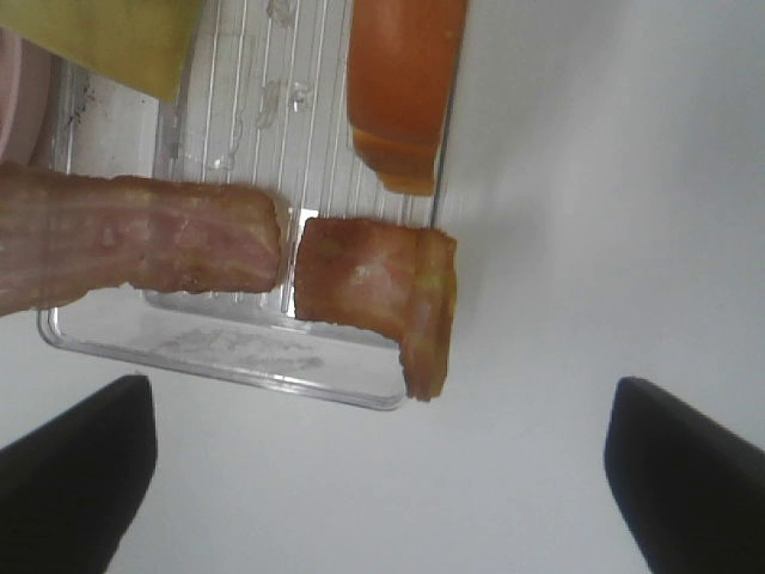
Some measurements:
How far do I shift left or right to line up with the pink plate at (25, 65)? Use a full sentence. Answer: The left/right displacement of the pink plate at (25, 65) relative to the tool tip is 0.131 meters left.
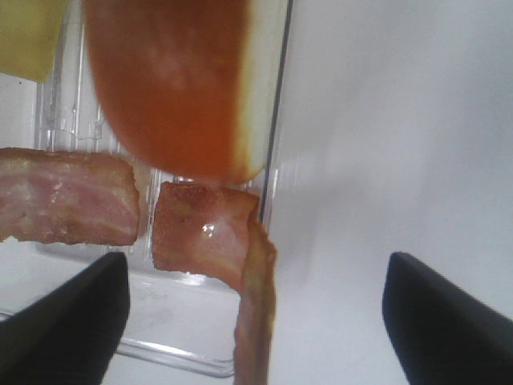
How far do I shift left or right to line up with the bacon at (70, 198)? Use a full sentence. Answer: The left/right displacement of the bacon at (70, 198) relative to the tool tip is 0.087 meters left.
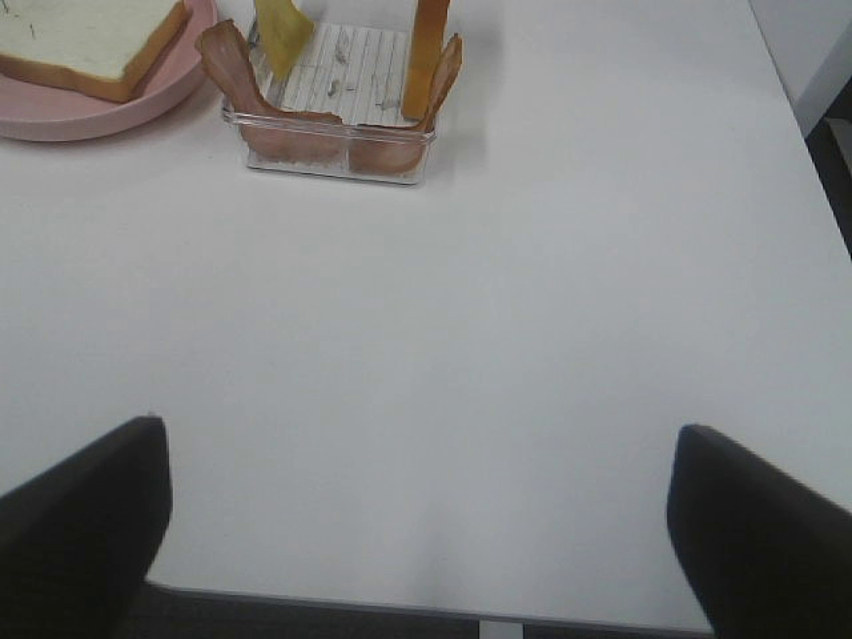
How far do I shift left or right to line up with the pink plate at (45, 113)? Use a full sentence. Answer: The left/right displacement of the pink plate at (45, 113) relative to the tool tip is 0.246 meters left.
